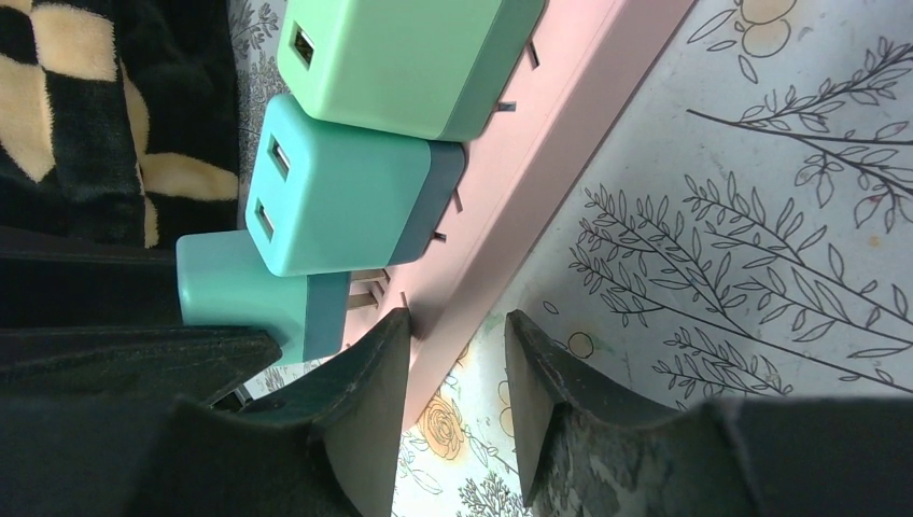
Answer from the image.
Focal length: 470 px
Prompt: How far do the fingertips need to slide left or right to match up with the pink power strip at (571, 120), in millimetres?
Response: In the left-right direction, the pink power strip at (571, 120) is displaced from the claw by 27 mm right.

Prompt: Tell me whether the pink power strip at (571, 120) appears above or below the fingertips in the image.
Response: In the image, the pink power strip at (571, 120) is above the fingertips.

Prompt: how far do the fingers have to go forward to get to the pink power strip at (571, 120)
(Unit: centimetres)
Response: Looking down the gripper's axis, the fingertips are behind the pink power strip at (571, 120) by 1.4 cm.

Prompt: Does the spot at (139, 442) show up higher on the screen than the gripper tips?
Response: No.

